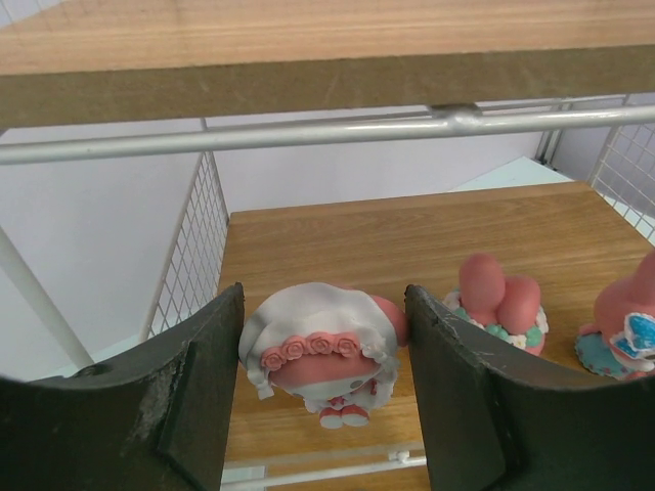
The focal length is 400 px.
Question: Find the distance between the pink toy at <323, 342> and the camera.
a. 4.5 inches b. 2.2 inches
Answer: a. 4.5 inches

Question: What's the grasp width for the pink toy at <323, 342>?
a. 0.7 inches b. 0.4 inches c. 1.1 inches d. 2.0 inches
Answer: d. 2.0 inches

